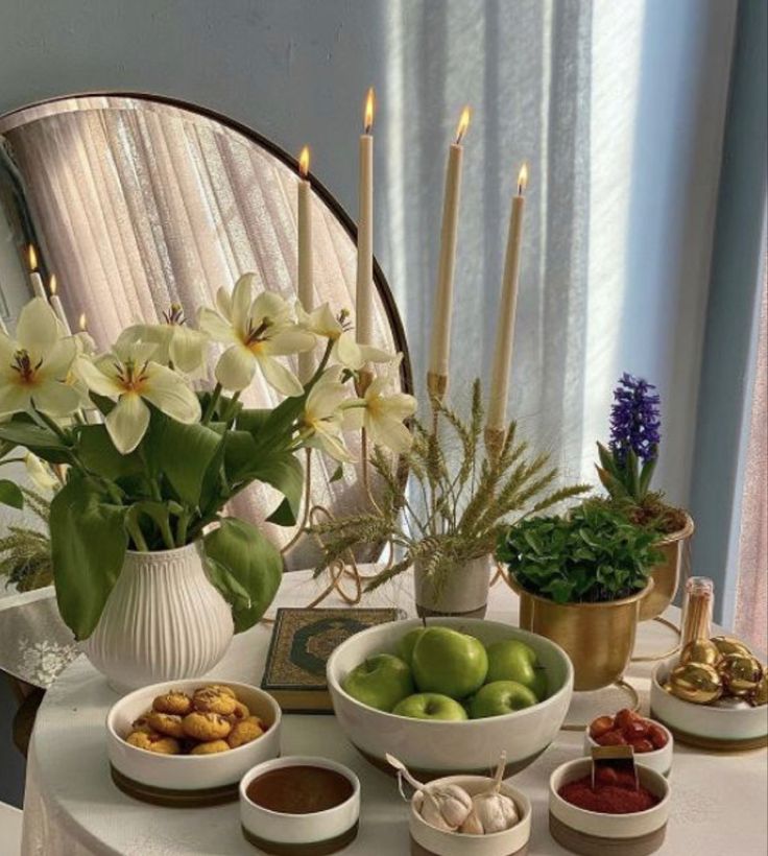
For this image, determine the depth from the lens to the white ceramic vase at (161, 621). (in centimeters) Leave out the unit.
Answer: 189
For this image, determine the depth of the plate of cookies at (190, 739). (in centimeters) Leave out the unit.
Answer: 180
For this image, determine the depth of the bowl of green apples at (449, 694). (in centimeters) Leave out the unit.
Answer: 178
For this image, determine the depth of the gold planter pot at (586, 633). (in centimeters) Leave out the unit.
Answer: 190
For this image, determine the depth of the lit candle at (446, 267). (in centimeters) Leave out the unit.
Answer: 200
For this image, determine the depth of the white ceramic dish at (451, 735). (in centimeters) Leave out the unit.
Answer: 172
